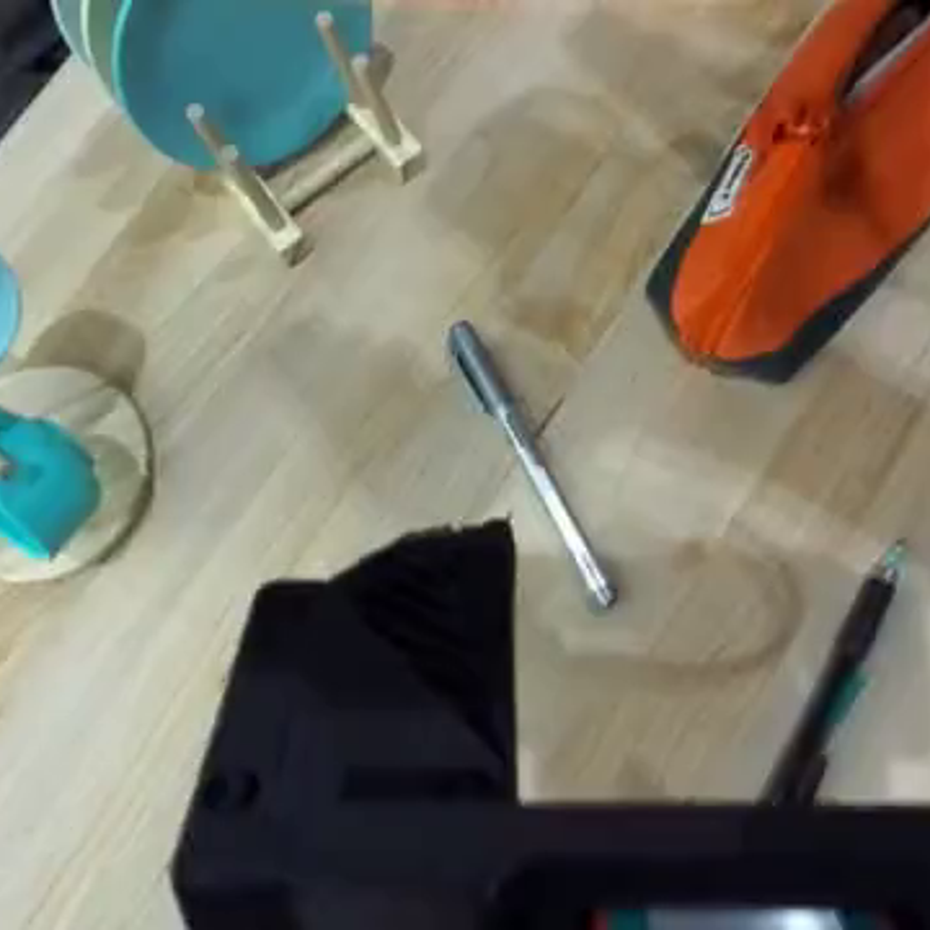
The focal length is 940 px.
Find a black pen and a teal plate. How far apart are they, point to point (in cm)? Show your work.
Black pen: at (796, 776), depth: about 36.8 cm
Teal plate: at (228, 55), depth: about 39.2 cm
Difference across the image: about 37.2 cm
Depth difference = 39.2 - 36.8 = 2.4 cm
Straight-line distance = sqrt(difference across the image^2 + depth difference^2) = sqrt(37.2^2 + 2.4^2) = 37.3 cm
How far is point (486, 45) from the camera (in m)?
0.46
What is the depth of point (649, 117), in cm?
44.4
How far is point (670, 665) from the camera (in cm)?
38.7
